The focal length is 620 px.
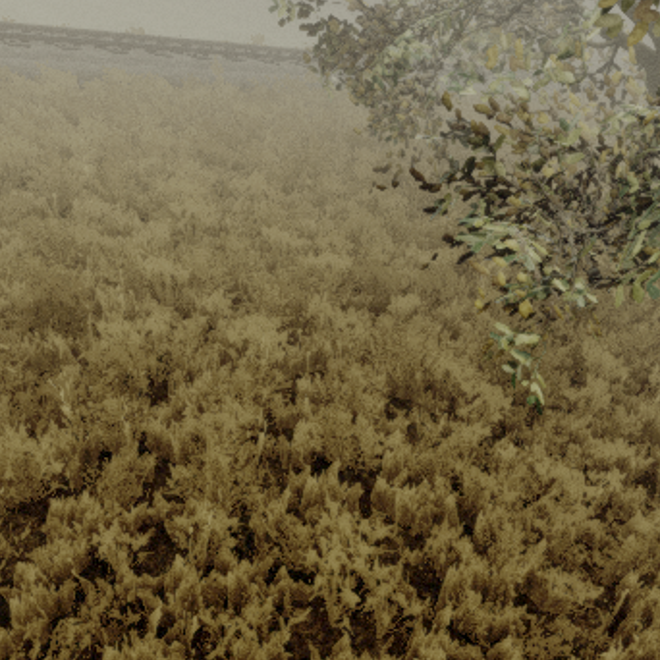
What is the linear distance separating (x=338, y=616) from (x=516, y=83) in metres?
4.48

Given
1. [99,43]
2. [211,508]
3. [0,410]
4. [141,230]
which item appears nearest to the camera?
[211,508]

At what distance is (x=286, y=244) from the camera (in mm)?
9417

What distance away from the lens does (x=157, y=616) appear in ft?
12.0

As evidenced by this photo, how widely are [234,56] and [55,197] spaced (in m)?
13.4

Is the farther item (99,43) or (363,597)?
(99,43)

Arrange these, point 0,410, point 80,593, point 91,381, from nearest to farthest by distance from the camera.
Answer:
point 80,593 → point 0,410 → point 91,381

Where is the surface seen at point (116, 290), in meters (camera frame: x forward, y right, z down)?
(7.41, -2.31, -0.37)

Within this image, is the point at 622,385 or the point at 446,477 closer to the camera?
the point at 446,477

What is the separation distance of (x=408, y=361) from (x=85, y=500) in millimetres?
3231

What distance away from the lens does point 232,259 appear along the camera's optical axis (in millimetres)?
8219

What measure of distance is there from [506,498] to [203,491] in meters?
2.33

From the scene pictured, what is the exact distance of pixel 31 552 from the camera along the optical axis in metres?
4.35

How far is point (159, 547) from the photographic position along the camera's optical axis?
4508 millimetres

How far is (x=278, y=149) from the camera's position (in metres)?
13.6

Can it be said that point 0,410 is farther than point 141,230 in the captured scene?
No

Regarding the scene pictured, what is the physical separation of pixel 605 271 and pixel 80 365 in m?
7.91

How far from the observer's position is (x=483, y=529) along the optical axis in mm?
4530

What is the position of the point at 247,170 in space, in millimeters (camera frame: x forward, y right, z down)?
(12534, -1432, -2867)

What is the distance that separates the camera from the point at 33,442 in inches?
183

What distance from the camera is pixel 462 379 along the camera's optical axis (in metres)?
6.31

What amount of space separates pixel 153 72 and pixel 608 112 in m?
15.0
